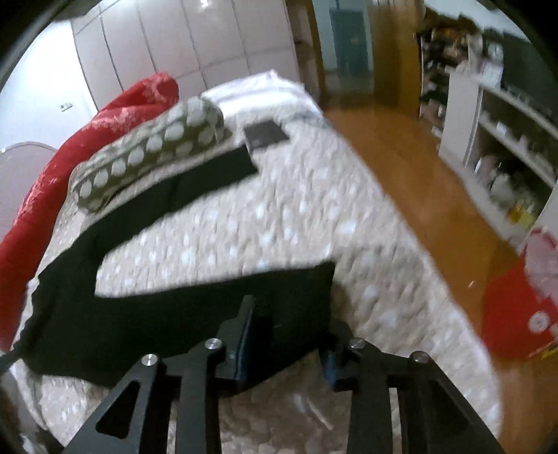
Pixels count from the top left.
A string stretched from the point at 401,301 to the point at 320,130 would measure 348 millimetres.
The camera sees the point at 118,326 at a depth of 158 millimetres.
The distance separating the point at 387,99 and the point at 118,326 is roughly 3142 millimetres.
The z-distance from the camera to the point at 387,99 is 2029 millimetres.
The distance between the lens and the point at 289,301 is 153 millimetres.
The distance between the camera and the point at 401,301 comes out to 158 millimetres.
